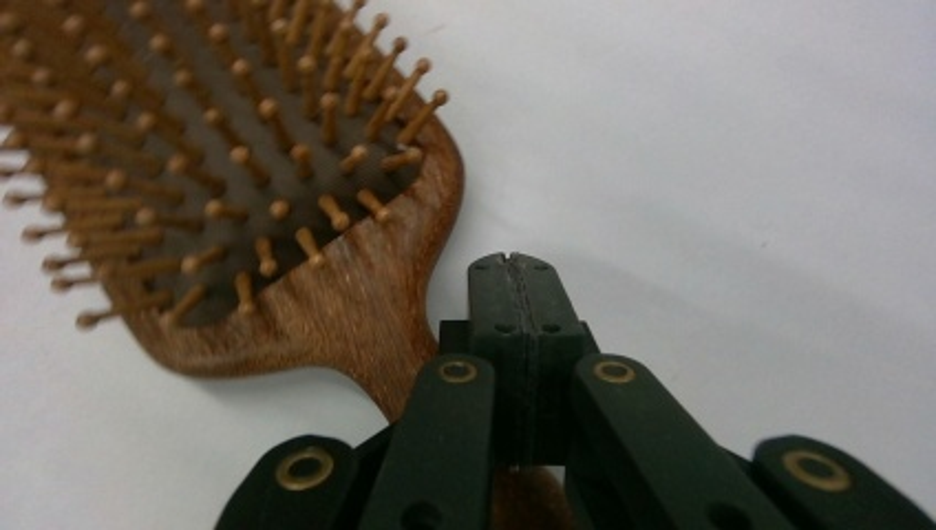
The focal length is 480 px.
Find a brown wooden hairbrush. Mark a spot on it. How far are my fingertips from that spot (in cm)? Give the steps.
Where the fingertips would meet: pixel (504, 292), depth ≈ 11.2 cm
Brown wooden hairbrush: pixel (232, 138), depth ≈ 9.6 cm
Ahead = object depth - fingertip depth = 9.6 - 11.2 = -1.6 cm
Right of the fingertips ≈ -5.6 cm
Down from the fingertips ≈ -3.2 cm
Straight-line distance = √(ahead² + right² + down²) = √((-1.6)² + (-5.6)² + (-3.2)²) = 6.6 cm
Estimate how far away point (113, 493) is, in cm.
10.4
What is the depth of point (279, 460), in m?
0.06
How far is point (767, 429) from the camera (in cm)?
10.8
